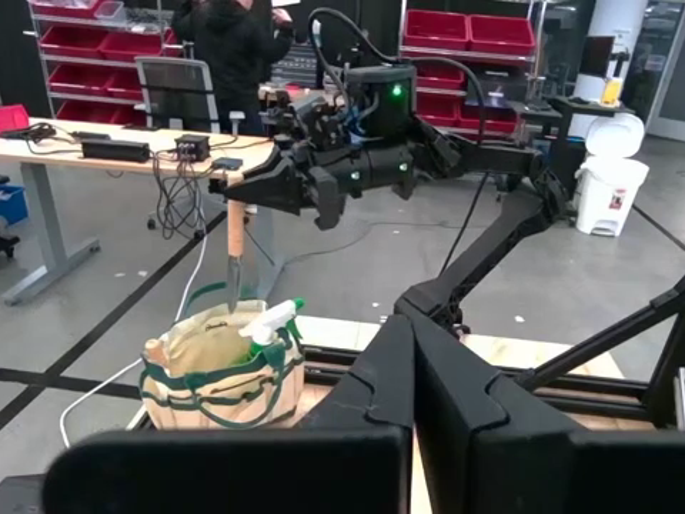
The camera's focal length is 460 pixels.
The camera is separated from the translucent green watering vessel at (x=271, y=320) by 61.2 centimeters.
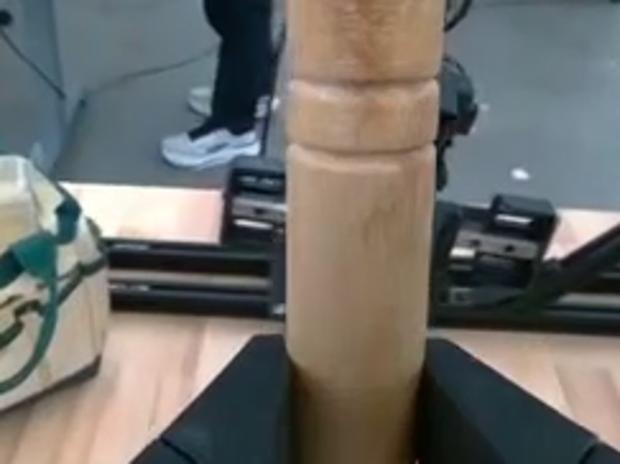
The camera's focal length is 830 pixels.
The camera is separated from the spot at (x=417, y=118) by 8.5 centimeters.
